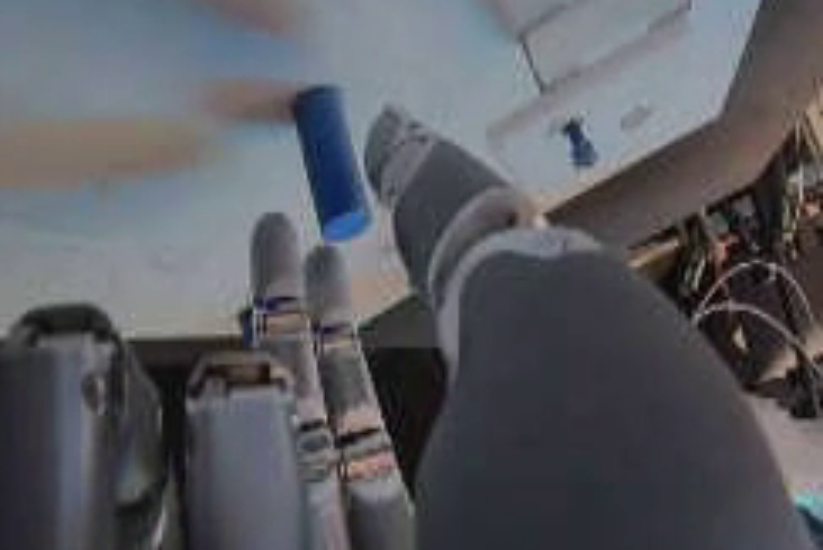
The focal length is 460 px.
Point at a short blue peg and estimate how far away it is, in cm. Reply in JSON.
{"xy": [325, 160], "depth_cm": 12.8}
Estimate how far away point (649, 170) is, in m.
0.368
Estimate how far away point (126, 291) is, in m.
0.195
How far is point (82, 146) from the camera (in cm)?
11.1
